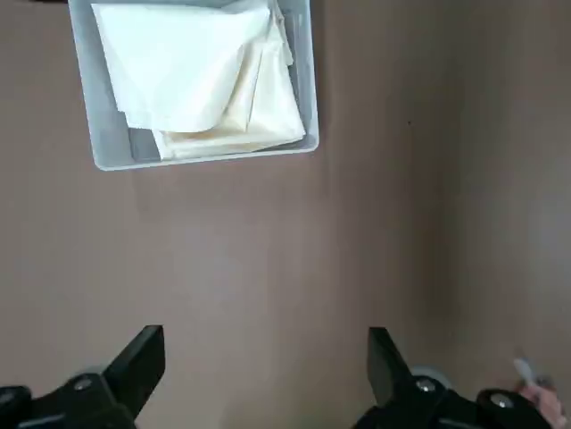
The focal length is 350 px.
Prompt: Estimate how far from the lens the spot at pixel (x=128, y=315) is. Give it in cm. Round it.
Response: 62 cm

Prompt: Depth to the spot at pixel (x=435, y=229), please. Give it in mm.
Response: 604 mm

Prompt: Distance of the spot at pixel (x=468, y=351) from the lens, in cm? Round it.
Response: 63 cm

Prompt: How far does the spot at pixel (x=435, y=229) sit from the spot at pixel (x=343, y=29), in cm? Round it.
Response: 37 cm

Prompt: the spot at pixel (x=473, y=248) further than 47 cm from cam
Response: yes

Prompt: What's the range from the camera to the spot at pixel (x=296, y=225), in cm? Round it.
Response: 60 cm

